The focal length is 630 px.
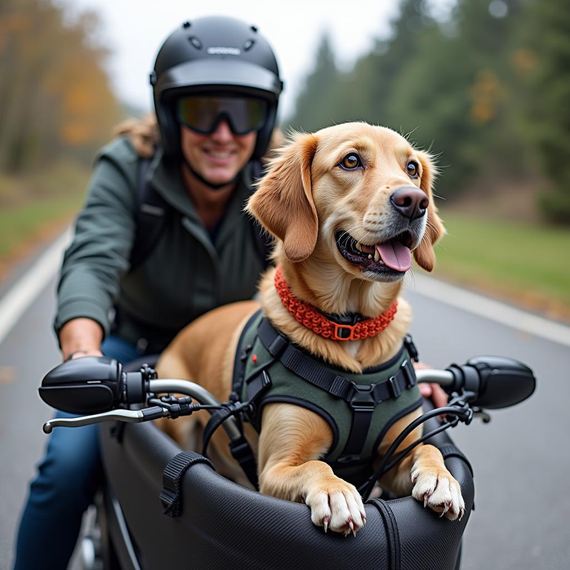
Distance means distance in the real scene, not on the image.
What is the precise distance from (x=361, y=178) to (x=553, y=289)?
857cm

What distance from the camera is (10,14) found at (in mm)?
21438

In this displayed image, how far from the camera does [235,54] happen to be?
2848mm

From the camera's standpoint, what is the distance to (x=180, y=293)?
3059mm

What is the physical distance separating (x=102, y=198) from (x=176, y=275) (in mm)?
501

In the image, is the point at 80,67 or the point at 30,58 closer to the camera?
the point at 30,58

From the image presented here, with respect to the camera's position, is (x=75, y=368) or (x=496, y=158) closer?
(x=75, y=368)

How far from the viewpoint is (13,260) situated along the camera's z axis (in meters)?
11.7

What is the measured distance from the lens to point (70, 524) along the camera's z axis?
249 cm

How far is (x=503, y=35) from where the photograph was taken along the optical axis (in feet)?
110

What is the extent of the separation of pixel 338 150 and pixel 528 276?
9.80 meters

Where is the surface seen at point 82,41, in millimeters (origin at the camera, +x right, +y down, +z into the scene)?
(-10250, -12337, 31734)

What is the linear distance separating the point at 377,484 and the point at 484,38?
35.6m

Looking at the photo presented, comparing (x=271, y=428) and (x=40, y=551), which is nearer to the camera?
(x=271, y=428)

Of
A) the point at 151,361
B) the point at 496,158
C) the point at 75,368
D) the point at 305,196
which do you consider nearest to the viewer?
the point at 75,368

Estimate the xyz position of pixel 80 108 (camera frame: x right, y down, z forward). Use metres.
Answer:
(-11.89, -10.24, 36.41)

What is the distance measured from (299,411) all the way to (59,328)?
3.19 ft

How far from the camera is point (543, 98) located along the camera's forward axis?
22266mm

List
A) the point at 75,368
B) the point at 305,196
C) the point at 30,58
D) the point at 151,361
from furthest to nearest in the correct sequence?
the point at 30,58 > the point at 151,361 > the point at 305,196 > the point at 75,368

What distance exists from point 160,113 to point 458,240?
1553cm

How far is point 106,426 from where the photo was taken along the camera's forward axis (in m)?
2.32

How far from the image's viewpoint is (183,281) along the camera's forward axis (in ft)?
10.0

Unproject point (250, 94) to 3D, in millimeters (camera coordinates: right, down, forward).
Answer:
(-158, -877, 2891)
